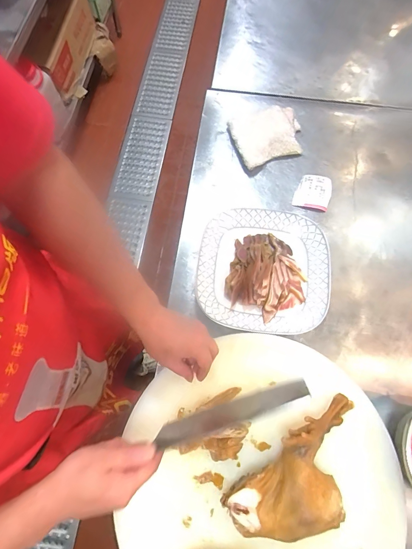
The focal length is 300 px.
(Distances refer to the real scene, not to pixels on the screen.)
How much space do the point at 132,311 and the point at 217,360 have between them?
18.2 cm

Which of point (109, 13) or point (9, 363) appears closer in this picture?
point (9, 363)

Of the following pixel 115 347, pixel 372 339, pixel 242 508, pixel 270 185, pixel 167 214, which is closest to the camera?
pixel 242 508

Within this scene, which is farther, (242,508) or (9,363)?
(242,508)

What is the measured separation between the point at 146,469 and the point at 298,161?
0.687 m

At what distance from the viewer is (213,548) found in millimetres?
414

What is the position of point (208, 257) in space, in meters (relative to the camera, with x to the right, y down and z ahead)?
(0.005, -0.033, 0.591)

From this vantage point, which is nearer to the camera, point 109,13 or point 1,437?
point 1,437

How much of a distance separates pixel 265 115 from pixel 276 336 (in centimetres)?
55.8

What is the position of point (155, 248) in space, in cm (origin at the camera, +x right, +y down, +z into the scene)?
(-26.9, -13.8, 158.8)

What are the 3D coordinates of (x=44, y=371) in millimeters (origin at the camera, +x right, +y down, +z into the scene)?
(-173, 104, 319)

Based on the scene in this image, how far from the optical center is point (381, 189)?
73.1cm

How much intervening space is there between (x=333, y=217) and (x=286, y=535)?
1.880ft

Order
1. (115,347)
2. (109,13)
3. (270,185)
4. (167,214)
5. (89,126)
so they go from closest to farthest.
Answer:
(115,347)
(270,185)
(167,214)
(89,126)
(109,13)

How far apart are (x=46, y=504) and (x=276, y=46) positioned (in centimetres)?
113.4

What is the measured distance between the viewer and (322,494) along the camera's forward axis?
404mm

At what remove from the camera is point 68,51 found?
5.191ft

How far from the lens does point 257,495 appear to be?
0.400m

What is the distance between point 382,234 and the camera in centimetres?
65.5

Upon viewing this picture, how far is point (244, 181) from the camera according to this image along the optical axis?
27.40 inches

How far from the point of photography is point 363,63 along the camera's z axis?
86.6cm

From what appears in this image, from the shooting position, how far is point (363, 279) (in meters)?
0.618

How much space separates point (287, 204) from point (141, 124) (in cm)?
147.3
